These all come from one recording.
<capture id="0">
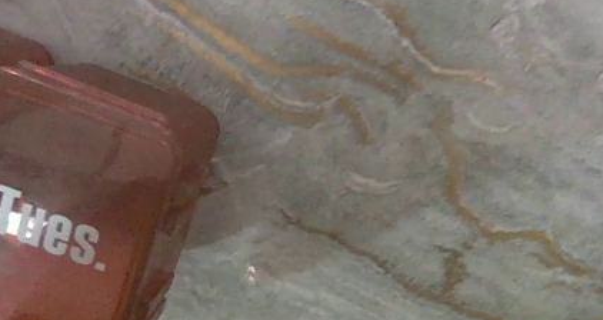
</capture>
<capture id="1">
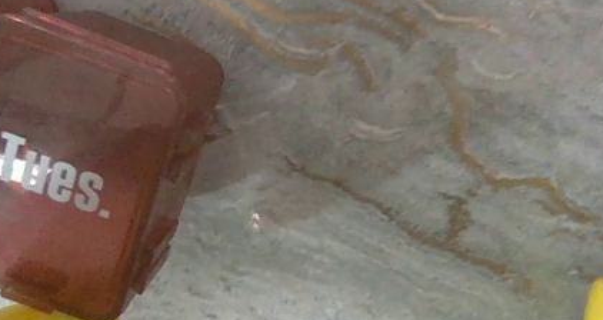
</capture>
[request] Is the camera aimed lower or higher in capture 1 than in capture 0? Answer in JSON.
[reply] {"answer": "lower"}
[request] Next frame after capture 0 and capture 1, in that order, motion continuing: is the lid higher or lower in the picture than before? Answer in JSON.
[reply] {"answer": "higher"}
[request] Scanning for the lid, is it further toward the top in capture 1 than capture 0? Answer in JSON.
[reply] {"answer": "yes"}
